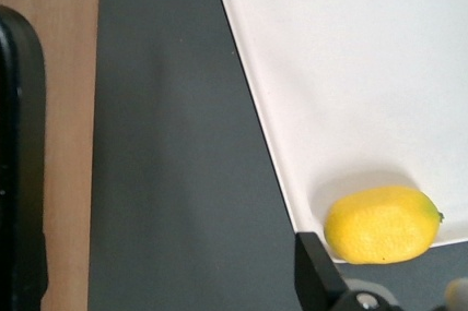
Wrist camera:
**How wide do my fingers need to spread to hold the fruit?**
Just about 5.4 centimetres.

